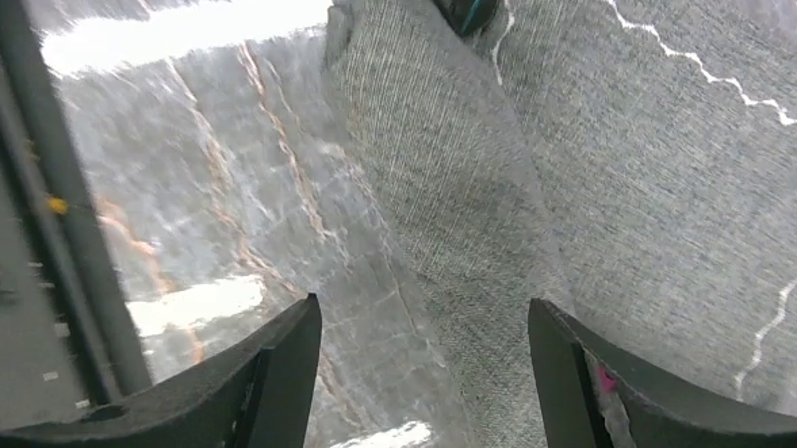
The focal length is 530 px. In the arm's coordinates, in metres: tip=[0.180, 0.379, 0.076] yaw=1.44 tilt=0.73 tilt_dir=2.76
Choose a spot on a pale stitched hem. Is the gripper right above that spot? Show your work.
Pale stitched hem: at (704, 75)
Where the gripper would land: (389, 264)
Error right in the picture ≈ 0.133 m
Error up in the picture ≈ 0.076 m
Picture right, in the arm's axes = (cos(yaw), sin(yaw)) = (cos(1.44), sin(1.44)) = (0.130, 0.991)
Picture up, in the arm's axes = (-sin(yaw), cos(yaw)) = (-0.991, 0.130)
Move = error right · picture right + error up · picture up = 0.133 · (0.130, 0.991) + 0.076 · (-0.991, 0.130) = (-0.058, 0.142) m
Target = tip + move = (0.180, 0.379) + (-0.058, 0.142) = (0.122, 0.521) m
Distance to move = √((-0.058)² + 0.142²) = 0.153 m
Lined up (within 0.02 m)? 0.153 ≥ 0.02, so no
